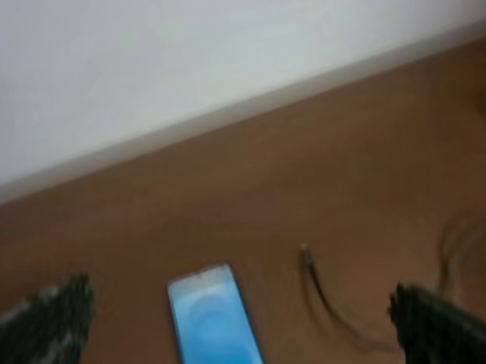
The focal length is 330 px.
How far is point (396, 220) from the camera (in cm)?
42.2
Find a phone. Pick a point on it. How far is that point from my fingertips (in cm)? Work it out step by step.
Where the fingertips would meet: at (245, 298), depth ≈ 9.5 cm
Phone: at (215, 334), depth ≈ 34.4 cm
Ahead = object depth − fingertip depth = 34.4 − 9.5 = 24.9 cm
Right of the fingertips ≈ -3.4 cm
Down from the fingertips ≈ 12.5 cm
Total distance = √(ahead² + right² + down²) = √(24.9² + (-3.4)² + 12.5²) = 28.1 cm
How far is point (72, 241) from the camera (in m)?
0.419
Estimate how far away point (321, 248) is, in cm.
40.2
